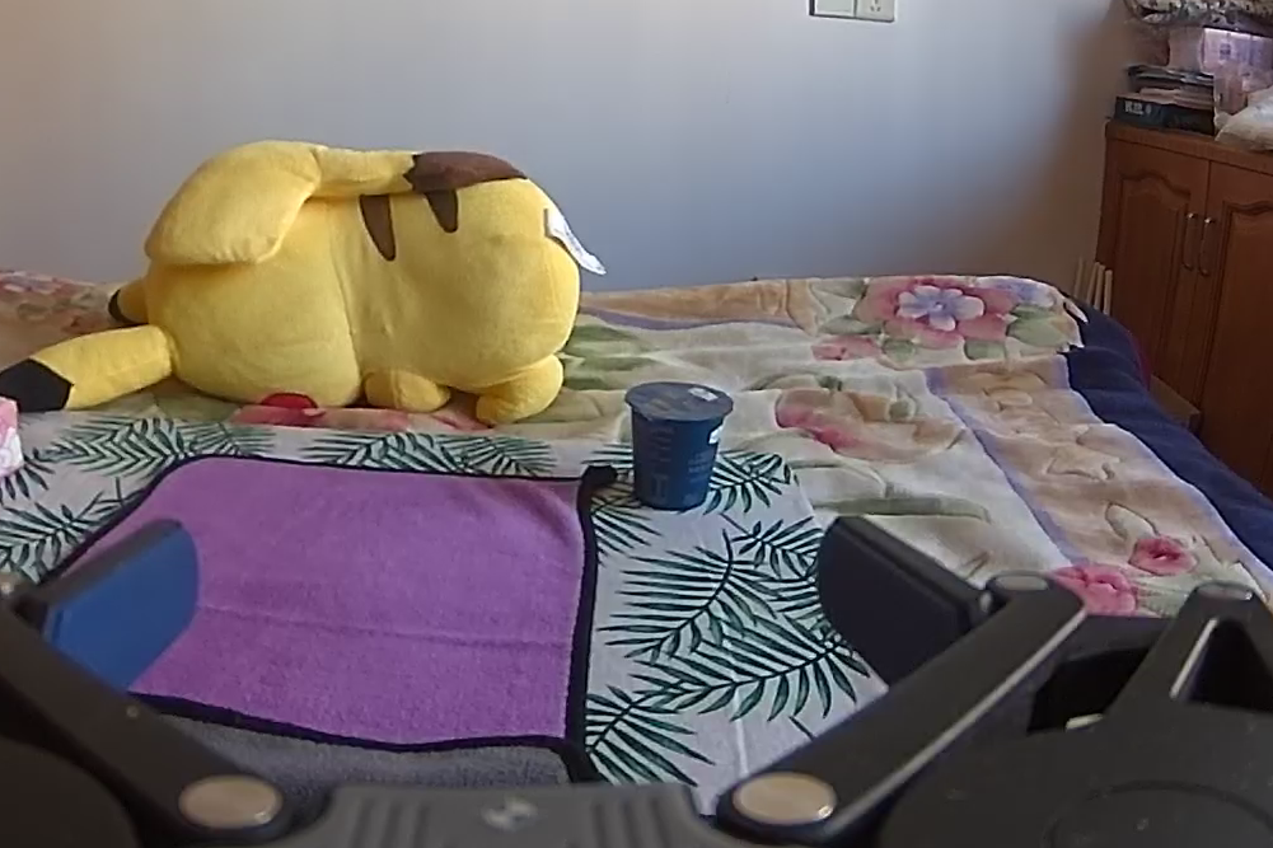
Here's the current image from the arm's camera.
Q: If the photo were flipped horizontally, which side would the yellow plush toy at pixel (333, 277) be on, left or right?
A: right
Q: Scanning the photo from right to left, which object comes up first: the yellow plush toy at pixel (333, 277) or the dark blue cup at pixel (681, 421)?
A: the dark blue cup
